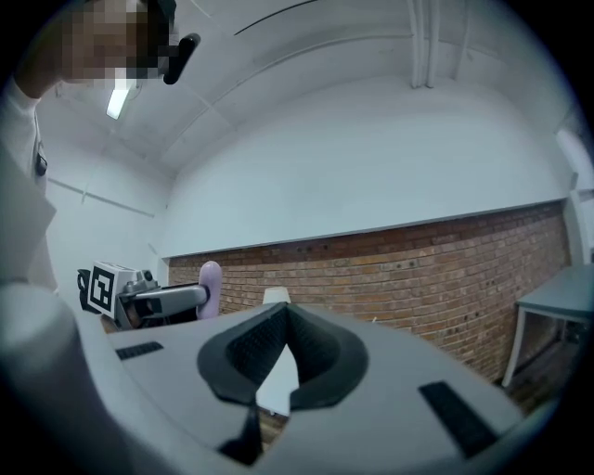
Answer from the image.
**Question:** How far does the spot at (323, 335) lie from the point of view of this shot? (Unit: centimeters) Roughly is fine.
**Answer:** 7 cm.

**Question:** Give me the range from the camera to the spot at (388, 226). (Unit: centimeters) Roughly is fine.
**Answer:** 70 cm.

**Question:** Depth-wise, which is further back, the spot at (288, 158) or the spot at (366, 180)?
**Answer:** The spot at (288, 158).

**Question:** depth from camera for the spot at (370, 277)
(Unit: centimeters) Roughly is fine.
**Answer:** 78 cm.

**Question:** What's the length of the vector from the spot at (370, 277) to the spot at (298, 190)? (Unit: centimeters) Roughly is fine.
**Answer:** 74 cm.

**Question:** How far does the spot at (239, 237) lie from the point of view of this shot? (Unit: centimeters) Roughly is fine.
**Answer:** 106 cm.

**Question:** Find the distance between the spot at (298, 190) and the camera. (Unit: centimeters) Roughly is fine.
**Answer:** 94 cm.

